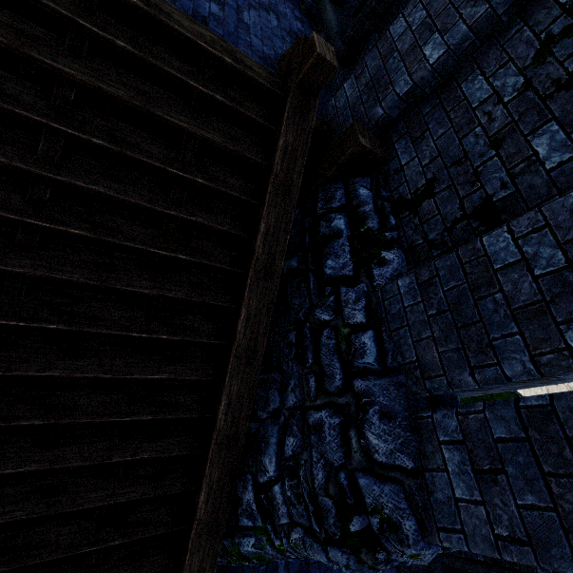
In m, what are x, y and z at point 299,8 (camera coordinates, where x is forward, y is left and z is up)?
(5.55, -0.26, 5.20)

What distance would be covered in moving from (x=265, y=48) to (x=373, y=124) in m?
1.96

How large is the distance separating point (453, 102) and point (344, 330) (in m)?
2.44

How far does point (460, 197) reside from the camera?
8.77 ft

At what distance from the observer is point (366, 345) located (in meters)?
2.68

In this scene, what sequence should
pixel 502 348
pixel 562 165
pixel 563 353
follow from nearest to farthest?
pixel 563 353, pixel 502 348, pixel 562 165

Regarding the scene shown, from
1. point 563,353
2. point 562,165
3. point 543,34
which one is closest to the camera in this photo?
point 563,353

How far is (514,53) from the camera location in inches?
98.5

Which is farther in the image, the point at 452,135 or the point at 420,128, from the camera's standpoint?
the point at 420,128

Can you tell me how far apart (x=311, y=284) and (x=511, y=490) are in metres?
2.18

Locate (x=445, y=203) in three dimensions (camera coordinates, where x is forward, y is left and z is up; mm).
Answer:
(2781, -1466, 765)

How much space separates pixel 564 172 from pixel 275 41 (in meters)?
4.12

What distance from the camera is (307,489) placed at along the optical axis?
107 inches

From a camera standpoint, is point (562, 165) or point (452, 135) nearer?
point (562, 165)

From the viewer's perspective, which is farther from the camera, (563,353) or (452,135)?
(452,135)

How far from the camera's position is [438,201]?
2.84 meters

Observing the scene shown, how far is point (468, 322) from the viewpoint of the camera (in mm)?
2155

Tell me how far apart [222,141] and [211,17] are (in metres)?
1.89

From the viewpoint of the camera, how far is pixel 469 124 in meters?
2.72

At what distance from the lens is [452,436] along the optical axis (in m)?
2.11

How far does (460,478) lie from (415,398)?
559 millimetres

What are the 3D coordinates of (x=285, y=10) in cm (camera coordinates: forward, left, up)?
(506, 1, 470)

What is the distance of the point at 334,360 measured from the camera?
9.15ft
